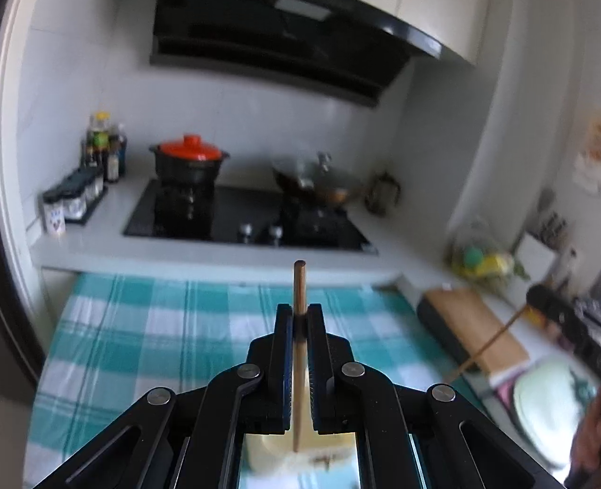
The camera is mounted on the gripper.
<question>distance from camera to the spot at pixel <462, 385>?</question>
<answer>0.554 m</answer>
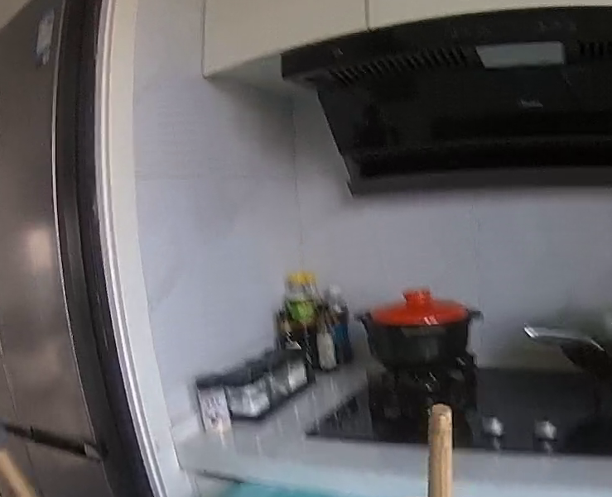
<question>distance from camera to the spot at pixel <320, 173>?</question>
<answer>1.379 m</answer>
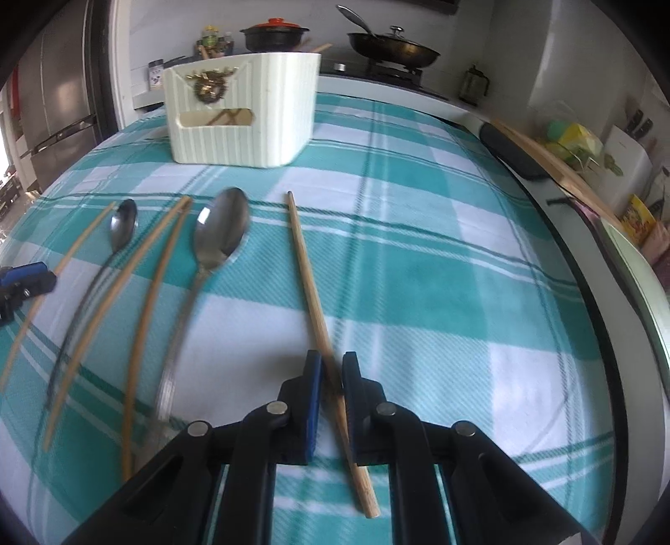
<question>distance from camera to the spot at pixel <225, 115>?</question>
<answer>0.197 m</answer>
